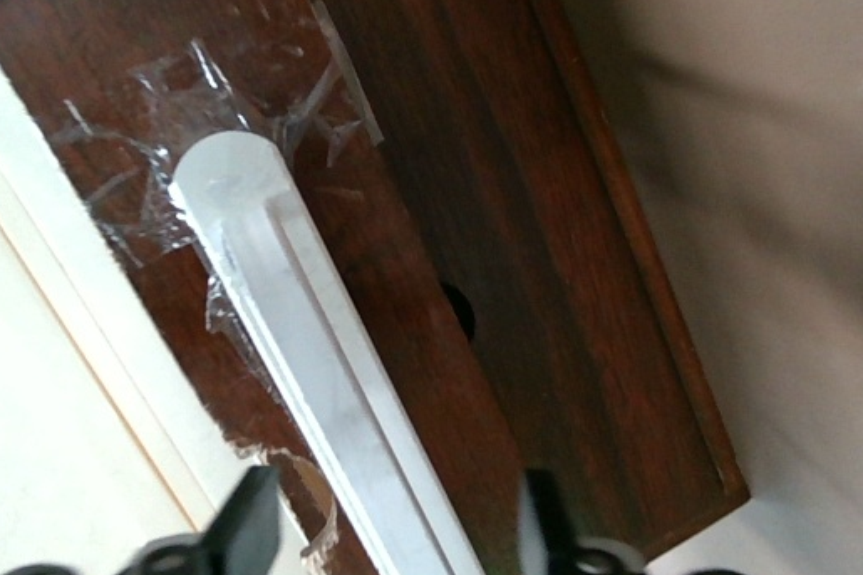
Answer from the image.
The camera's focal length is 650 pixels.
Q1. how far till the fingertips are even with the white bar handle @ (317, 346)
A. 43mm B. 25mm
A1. B.

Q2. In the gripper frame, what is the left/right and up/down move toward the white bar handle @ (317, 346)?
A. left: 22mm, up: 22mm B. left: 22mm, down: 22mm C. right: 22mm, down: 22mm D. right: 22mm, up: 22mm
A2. A.

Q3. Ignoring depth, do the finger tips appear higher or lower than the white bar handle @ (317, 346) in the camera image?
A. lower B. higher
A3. A.

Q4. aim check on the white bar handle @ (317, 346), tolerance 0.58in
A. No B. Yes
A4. A.

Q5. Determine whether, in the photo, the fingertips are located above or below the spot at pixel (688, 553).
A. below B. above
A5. B.

